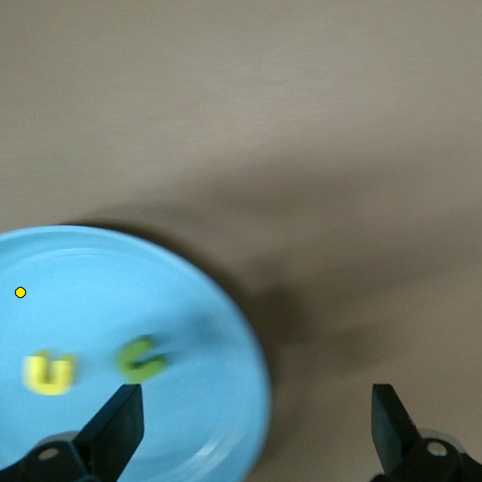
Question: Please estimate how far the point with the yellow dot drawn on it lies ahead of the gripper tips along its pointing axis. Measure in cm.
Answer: 4.8 centimeters.

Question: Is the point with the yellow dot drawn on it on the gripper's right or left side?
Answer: Left.

